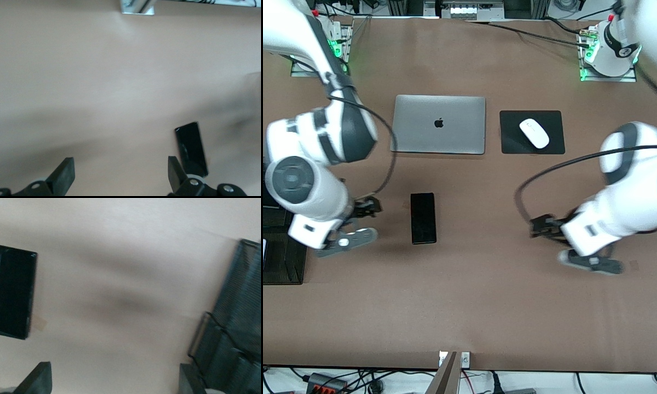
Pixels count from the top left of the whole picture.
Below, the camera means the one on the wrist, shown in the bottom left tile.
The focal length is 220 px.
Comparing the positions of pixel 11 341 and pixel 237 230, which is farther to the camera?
pixel 11 341

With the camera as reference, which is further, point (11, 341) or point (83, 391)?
point (83, 391)

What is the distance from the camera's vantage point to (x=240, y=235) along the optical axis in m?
0.349

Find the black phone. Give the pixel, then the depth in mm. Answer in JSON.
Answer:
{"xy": [11, 292], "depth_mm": 366}

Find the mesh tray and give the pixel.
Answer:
[253,322]

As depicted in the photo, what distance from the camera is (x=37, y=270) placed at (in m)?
0.369

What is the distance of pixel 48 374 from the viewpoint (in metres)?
0.147

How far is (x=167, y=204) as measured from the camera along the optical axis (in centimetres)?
33.7

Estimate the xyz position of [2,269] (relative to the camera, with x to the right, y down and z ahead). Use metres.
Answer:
(-0.211, -0.044, 0.356)

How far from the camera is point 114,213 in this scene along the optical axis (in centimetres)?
34.1

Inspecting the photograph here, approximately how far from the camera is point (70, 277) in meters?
0.371

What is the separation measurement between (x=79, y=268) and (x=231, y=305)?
0.247m

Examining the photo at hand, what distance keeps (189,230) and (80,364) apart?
0.312 m

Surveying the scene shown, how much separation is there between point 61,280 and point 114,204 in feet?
0.509

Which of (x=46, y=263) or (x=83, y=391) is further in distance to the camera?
(x=83, y=391)

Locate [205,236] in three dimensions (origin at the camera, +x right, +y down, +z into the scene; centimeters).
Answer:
(12.3, -9.7, 35.0)

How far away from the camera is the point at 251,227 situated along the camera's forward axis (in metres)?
0.345

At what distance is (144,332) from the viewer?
0.397m

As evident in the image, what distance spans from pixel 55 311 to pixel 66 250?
110 millimetres
